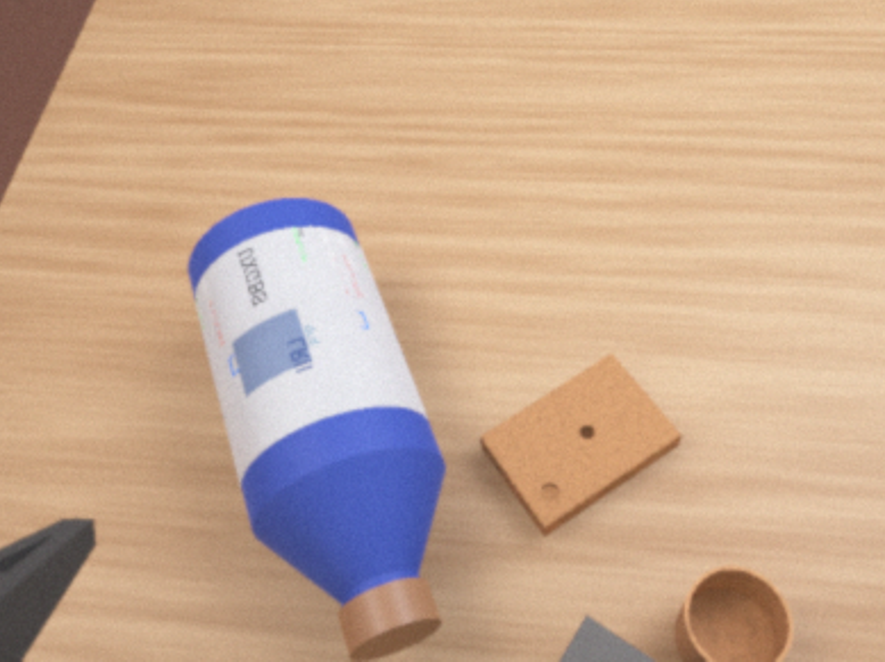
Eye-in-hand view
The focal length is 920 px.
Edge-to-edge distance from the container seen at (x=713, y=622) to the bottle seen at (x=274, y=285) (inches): 3.0 inches
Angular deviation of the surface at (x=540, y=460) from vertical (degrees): 90°
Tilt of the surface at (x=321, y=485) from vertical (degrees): 55°
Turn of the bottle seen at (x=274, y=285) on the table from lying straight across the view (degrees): 70°
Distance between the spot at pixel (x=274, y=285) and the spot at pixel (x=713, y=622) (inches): 7.3 inches
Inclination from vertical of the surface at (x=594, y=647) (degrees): 90°
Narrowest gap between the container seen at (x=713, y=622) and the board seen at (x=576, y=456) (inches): 1.7 inches
